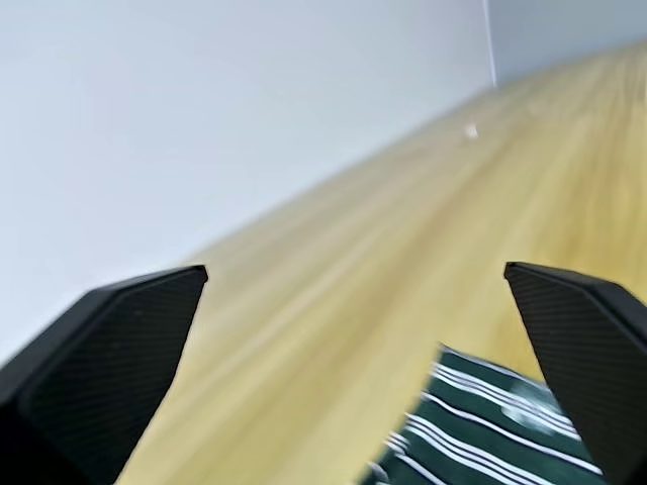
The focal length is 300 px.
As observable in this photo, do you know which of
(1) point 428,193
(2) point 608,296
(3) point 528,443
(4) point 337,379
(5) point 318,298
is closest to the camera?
(2) point 608,296

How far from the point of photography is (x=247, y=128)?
599 mm

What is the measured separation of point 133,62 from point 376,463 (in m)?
0.612

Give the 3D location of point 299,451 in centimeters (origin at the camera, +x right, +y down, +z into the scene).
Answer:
(-2.2, 13.0, 20.8)

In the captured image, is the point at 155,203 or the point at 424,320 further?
the point at 155,203

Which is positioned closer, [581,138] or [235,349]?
[235,349]

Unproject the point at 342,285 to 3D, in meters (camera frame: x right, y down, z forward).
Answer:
(0.012, 0.029, 0.351)

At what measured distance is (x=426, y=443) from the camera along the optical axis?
18.5cm

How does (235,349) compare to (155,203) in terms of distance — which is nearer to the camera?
(235,349)

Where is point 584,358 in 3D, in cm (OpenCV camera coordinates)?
(5.4, 2.1, 6.5)

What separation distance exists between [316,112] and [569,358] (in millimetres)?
722

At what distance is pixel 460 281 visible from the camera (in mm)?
295

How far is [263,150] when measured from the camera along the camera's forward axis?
0.628m

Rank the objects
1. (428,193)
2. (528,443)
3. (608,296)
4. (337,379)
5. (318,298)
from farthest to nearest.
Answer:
(428,193), (318,298), (337,379), (528,443), (608,296)

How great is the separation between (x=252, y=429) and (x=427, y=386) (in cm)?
13.5

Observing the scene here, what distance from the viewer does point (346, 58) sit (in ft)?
2.348

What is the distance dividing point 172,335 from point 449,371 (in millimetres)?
197

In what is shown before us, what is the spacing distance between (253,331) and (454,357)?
0.665ft

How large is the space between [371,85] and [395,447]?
80.5 centimetres

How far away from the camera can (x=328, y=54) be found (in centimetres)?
68.6

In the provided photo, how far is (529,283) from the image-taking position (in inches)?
3.32

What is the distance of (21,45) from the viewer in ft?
1.273

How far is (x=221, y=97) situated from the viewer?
55.9 cm
